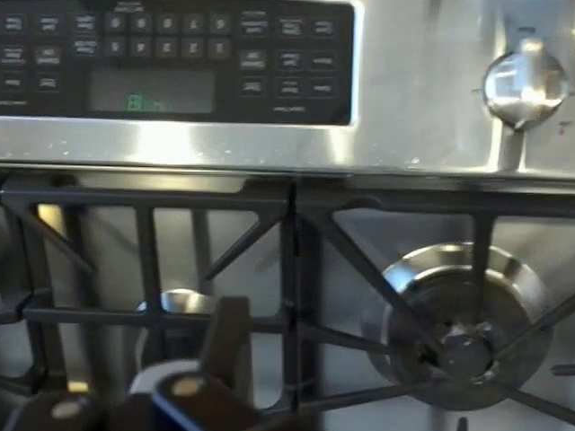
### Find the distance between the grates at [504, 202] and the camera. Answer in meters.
0.445m

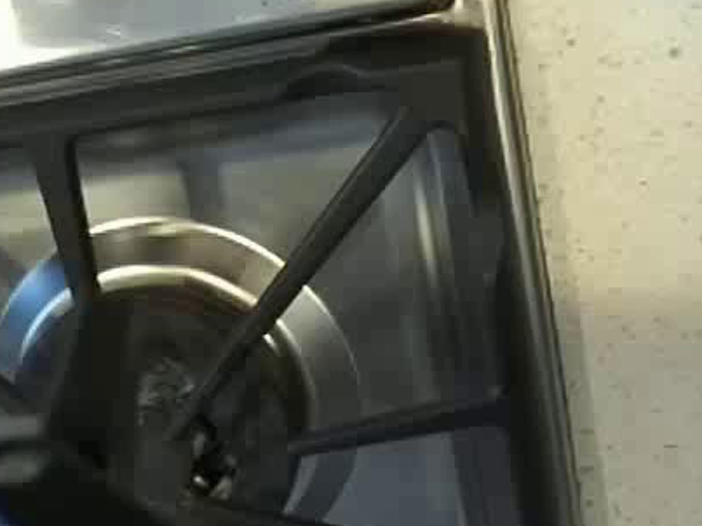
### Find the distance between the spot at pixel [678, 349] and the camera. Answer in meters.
0.460m

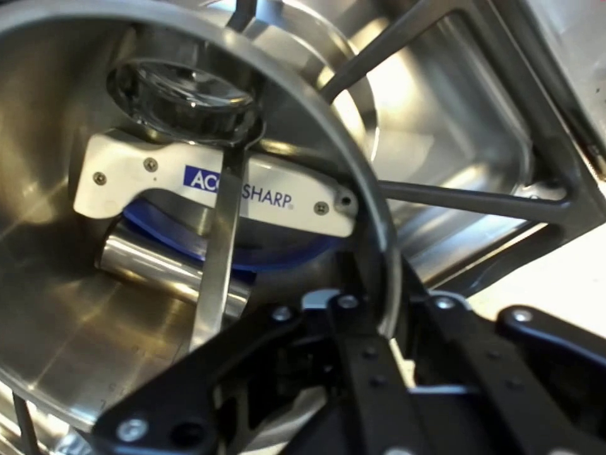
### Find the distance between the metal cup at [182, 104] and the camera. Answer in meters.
0.170m

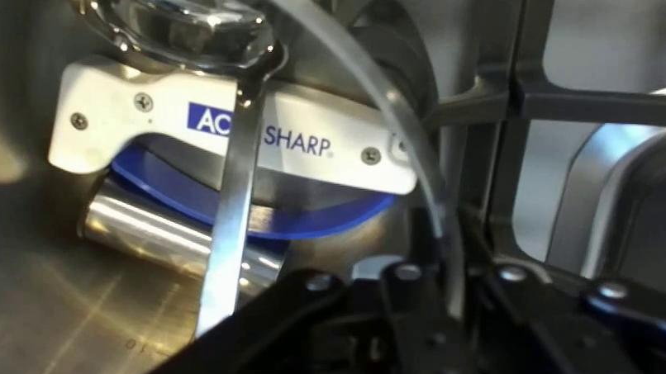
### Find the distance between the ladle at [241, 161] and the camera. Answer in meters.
0.186m

